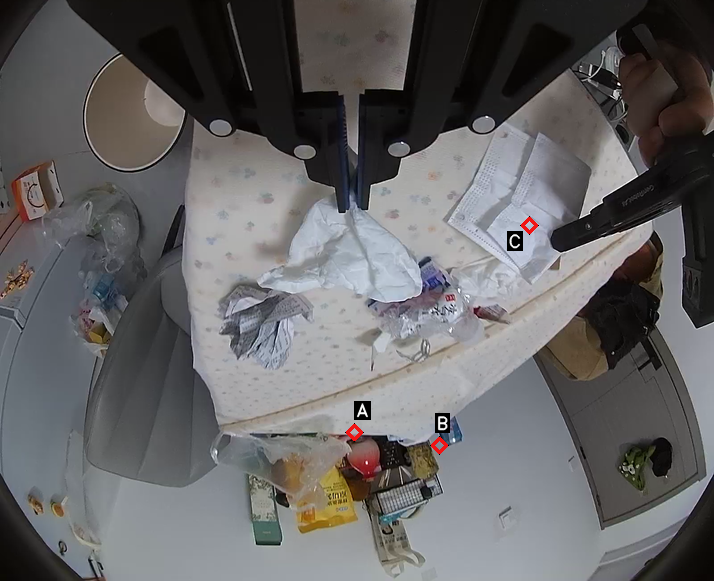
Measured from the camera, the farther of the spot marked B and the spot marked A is the spot marked B.
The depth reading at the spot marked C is 190 millimeters.
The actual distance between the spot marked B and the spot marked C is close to 1217 millimeters.
